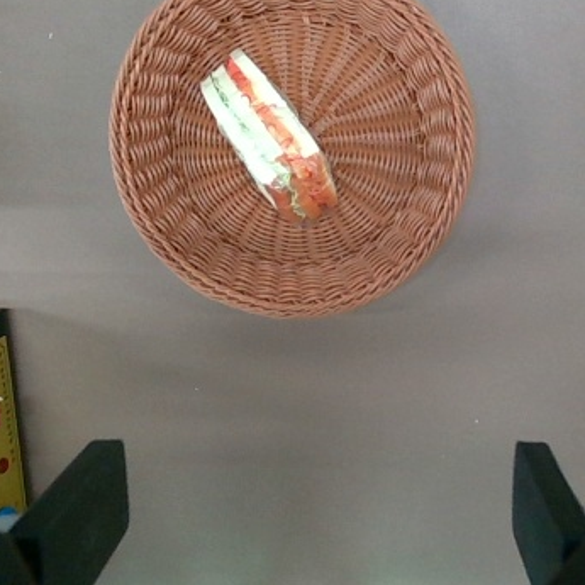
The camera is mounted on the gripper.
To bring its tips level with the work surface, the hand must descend 44.0 cm.
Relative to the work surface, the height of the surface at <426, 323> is 0.0 cm.
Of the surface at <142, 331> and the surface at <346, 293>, the surface at <346, 293> is higher.
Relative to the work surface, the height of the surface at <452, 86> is 5.7 cm.
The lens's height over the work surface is 58.8 cm.
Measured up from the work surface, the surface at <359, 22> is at 1.9 cm.
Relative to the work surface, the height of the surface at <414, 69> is 2.6 cm.
